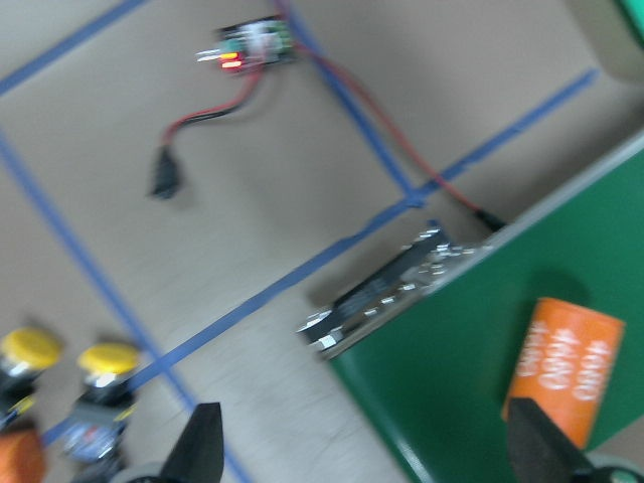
Question: which way does the orange cylinder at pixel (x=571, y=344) need to move to get to the yellow button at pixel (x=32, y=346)? left or right?
A: left
B: right
Answer: A

Question: Advancing 8 cm: do the gripper fingertips pass the orange cylinder?
A: Yes
B: No
Answer: B

